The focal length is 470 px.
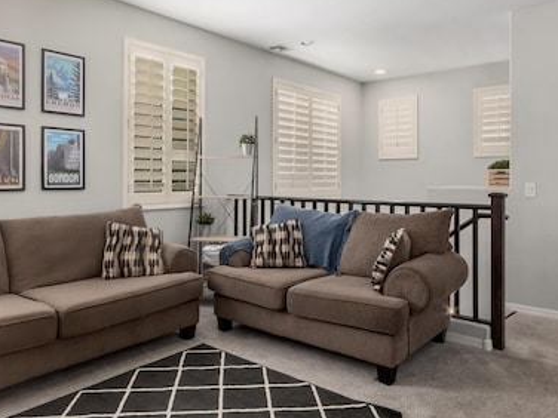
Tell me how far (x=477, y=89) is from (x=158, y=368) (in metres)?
5.48

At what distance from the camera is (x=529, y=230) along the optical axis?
4.29 m

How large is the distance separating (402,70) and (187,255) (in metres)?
4.53

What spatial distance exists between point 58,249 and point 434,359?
2624mm

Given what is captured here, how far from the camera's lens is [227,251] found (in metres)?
3.75

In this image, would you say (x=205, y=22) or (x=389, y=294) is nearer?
(x=389, y=294)

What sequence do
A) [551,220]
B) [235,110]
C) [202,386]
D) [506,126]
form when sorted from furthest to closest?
[506,126], [235,110], [551,220], [202,386]

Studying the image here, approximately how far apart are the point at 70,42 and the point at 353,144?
180 inches

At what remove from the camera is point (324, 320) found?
297cm

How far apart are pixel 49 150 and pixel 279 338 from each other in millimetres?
2289

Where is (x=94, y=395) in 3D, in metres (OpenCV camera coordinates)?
(-0.99, 0.99, 2.57)

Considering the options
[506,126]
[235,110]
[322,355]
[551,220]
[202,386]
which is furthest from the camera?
[506,126]

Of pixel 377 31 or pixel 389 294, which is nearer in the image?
pixel 389 294

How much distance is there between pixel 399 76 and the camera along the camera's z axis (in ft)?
22.9

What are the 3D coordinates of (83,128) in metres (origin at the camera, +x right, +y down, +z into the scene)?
(-1.63, -0.68, 3.88)

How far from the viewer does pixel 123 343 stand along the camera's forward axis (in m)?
3.00

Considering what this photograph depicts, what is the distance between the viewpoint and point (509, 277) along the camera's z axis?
440cm

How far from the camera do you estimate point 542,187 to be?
13.8 feet

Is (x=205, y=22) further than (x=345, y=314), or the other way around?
(x=205, y=22)

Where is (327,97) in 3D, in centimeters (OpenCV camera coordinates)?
(68, -161, 668)

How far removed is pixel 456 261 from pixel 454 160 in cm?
370

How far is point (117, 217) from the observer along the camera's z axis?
12.1 ft

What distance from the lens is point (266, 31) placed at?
490 cm
